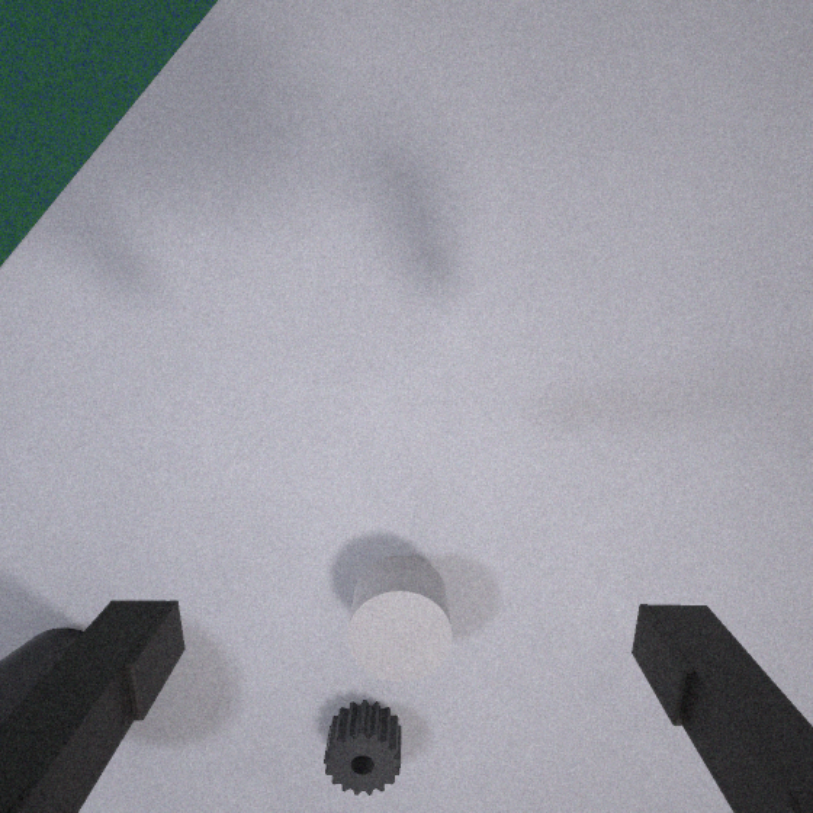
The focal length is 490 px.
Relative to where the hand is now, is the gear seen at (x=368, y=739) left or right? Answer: Left.
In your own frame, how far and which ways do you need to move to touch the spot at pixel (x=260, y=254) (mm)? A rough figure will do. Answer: Left 70 mm, up 85 mm, forward 147 mm.
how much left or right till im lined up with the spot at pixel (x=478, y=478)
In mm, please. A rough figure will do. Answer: Right 36 mm.
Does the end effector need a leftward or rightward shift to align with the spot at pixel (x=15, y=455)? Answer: Left.
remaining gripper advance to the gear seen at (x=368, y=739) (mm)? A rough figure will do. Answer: 112 mm.
